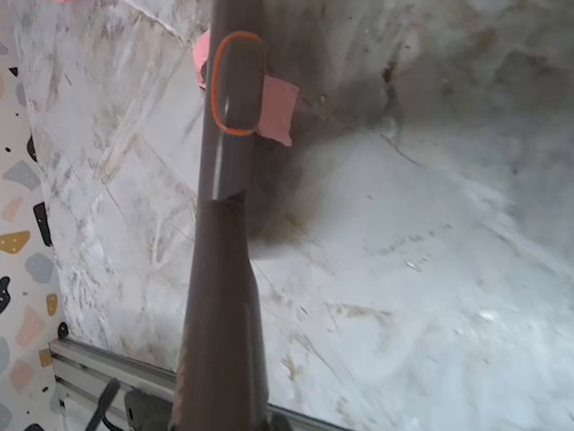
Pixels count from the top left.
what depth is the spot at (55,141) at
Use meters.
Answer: 0.430 metres.
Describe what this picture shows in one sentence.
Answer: A long, smooth grey-brown object with an orange outline near its top extends over a grey marbled surface, with pink pieces beside it, a metal rail along the bottom and a speckled, terrazzo-like pattern on the left.
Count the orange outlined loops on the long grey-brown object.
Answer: There is one orange loop.
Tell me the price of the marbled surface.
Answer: Can't tell from the photo.
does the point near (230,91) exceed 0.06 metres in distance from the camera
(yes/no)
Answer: Yes.
